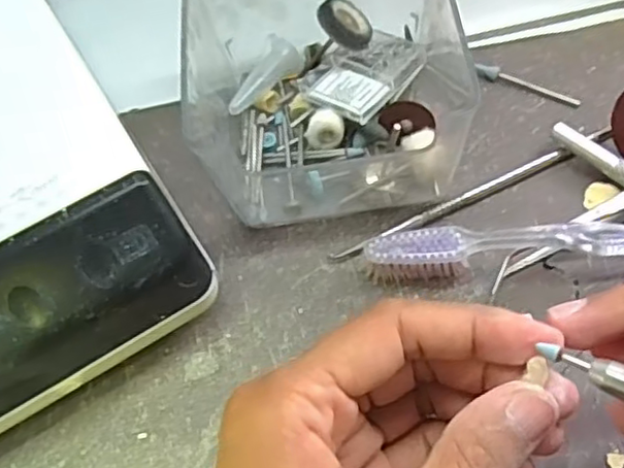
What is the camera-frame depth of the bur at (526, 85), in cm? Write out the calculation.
Edge pixels: (475, 68), (581, 102)
Actual size parallel to the image plane ~ 4.8 cm
Size in the image = sqrt((581 - 475)**2 + (102 - 68)**2) = 111 px
Focal length ~ 680 px
Distance = focal length * actual size / size in the image = 680 * 4.8 / 111 = 29.4 cm
